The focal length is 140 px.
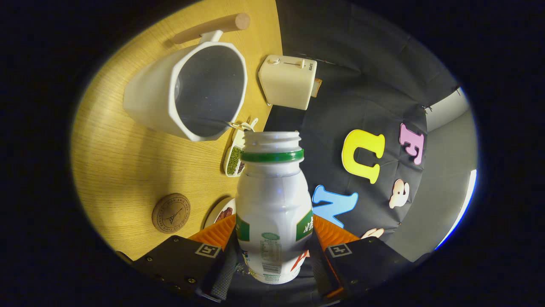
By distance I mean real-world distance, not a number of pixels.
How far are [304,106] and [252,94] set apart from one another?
0.687 feet

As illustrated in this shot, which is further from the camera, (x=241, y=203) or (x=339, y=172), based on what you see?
(x=339, y=172)

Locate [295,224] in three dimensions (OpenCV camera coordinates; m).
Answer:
(0.013, 0.050, 0.083)

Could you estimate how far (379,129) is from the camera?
75.9 centimetres

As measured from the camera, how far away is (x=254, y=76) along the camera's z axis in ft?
1.153

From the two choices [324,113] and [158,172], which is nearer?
[158,172]

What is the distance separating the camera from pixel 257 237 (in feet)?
0.271

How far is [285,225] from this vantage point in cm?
8.0

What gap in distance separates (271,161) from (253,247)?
0.252 feet

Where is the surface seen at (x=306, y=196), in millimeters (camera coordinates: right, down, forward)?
(21, 30, 93)

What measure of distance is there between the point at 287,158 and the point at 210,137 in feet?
0.212

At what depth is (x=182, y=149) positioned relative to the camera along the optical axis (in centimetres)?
19.4

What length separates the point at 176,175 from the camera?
19.5 cm

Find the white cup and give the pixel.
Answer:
(191, 91)

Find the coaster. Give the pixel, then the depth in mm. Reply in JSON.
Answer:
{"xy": [171, 213], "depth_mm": 184}

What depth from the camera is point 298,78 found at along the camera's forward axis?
0.339 metres

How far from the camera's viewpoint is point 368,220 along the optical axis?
704 mm

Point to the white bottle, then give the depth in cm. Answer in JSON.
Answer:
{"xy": [273, 209], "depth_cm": 8.0}

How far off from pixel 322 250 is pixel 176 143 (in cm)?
23.7

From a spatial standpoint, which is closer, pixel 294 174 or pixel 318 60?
pixel 294 174
